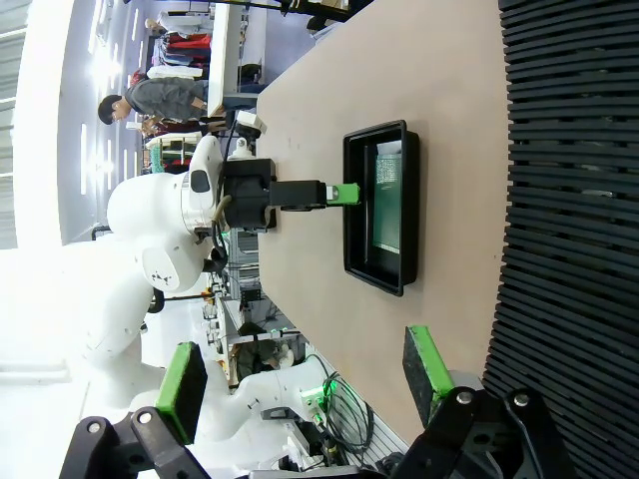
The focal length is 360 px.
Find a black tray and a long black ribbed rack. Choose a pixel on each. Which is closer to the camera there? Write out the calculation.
Black tray: at (382, 152), depth ~ 44.6 cm
Long black ribbed rack: at (564, 341), depth ~ 21.0 cm
Compare the depths: 21.0 < 44.6
Answer: long black ribbed rack
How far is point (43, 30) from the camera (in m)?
2.887
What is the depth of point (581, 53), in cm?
16.9
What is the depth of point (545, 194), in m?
0.220
